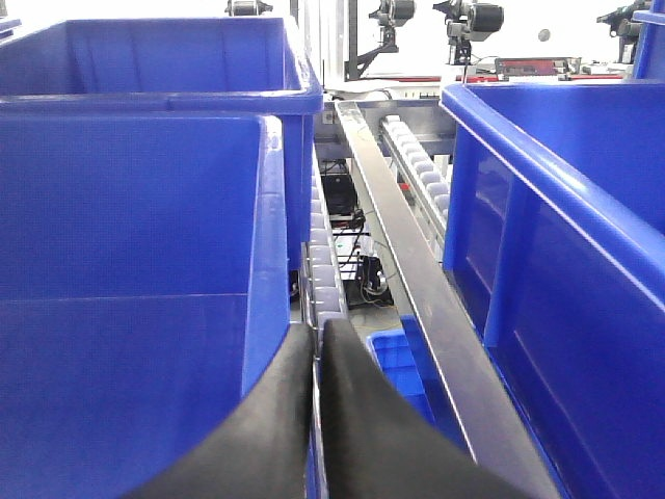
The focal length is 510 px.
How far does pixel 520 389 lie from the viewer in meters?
0.335

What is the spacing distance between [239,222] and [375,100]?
58.9 centimetres

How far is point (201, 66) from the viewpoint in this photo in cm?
80.0

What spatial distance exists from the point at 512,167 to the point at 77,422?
0.307 meters

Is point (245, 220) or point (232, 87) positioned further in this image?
point (232, 87)

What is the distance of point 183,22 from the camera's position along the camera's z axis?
0.795 metres

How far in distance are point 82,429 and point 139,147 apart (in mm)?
194

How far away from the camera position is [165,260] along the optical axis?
42.0cm

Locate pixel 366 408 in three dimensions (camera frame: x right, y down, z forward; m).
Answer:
(0.007, 0.028, 0.080)

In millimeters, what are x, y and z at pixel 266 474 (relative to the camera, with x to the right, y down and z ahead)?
(-6, 29, 61)

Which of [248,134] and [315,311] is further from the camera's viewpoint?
[315,311]

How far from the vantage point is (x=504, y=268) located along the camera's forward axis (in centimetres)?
33.6

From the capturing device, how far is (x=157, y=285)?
430 mm

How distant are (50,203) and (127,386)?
5.94 inches

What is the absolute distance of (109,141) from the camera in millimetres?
374

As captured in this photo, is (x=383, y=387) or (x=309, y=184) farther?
(x=309, y=184)

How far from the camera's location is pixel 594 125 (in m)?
0.429
